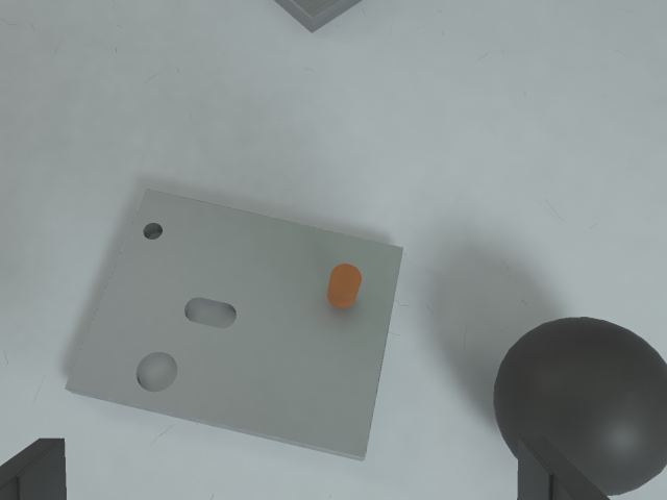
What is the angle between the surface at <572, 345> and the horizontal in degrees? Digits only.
37
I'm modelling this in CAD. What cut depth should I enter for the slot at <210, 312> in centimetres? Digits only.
0.6
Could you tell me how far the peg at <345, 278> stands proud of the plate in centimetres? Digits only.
1.7
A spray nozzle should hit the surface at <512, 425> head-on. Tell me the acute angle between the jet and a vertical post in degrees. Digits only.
81
